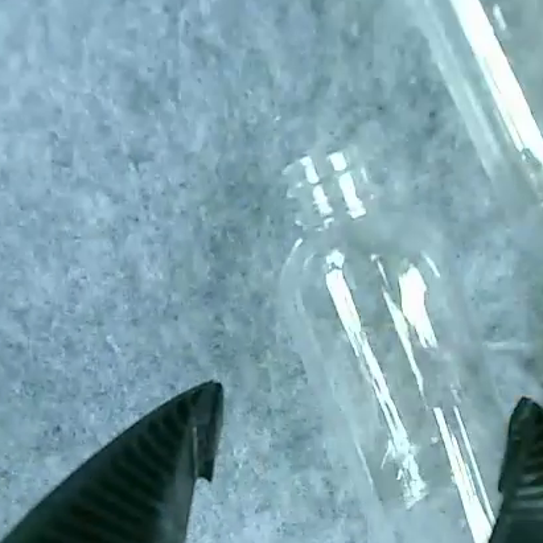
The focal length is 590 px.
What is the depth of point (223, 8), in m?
0.139
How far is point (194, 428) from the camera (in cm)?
10.8
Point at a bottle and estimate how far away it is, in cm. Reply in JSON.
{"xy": [387, 348], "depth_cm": 16.5}
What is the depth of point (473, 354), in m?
0.167
